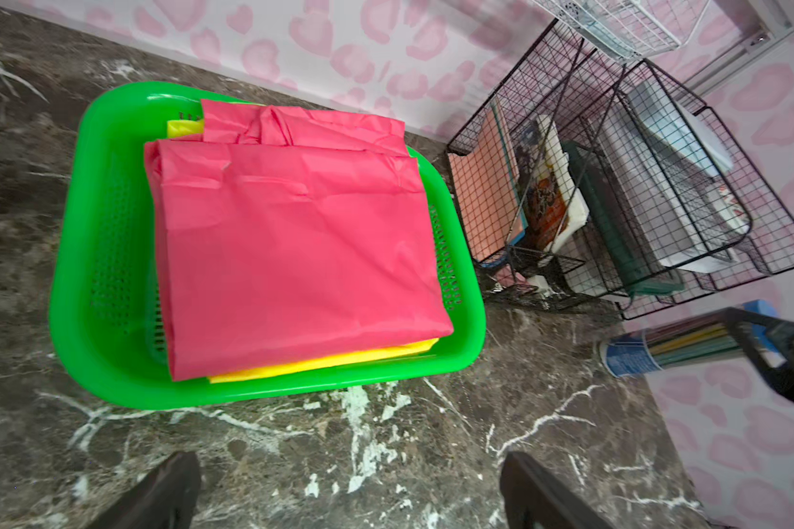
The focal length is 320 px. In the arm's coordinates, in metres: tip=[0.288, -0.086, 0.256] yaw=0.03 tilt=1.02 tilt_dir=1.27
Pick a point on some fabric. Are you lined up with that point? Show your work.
Fabric: at (326, 285)
Where the gripper would land if lowered vertically: (222, 460)
Offset right in the image ≈ 0.044 m
Offset up in the image ≈ 0.122 m
Image right, in the arm's axes = (cos(yaw), sin(yaw)) = (cos(0.03), sin(0.03)) = (1.000, 0.030)
Image up, in the arm's axes = (-sin(yaw), cos(yaw)) = (-0.030, 1.000)
Move = offset right * image right + offset up * image up = 0.044 * (1.000, 0.030) + 0.122 * (-0.030, 1.000) = (0.040, 0.123) m
Goal = tip + move = (0.288, -0.086) + (0.040, 0.123) = (0.328, 0.037) m
Distance to move = sqrt(0.040^2 + 0.123^2) = 0.129 m
Lined up (within 0.02 m)? 0.129 >= 0.02, so no
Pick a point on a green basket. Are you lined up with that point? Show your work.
Green basket: at (105, 313)
Where the gripper would land if lowered vertically: (222, 460)
Offset right in the image ≈ -0.107 m
Offset up in the image ≈ 0.093 m
Image right, in the arm's axes = (cos(yaw), sin(yaw)) = (cos(0.03), sin(0.03)) = (1.000, 0.030)
Image up, in the arm's axes = (-sin(yaw), cos(yaw)) = (-0.030, 1.000)
Move = offset right * image right + offset up * image up = -0.107 * (1.000, 0.030) + 0.093 * (-0.030, 1.000) = (-0.110, 0.090) m
Goal = tip + move = (0.288, -0.086) + (-0.110, 0.090) = (0.178, 0.004) m
Distance to move = sqrt((-0.110)^2 + 0.090^2) = 0.142 m
Lined up (within 0.02 m)? 0.142 >= 0.02, so no
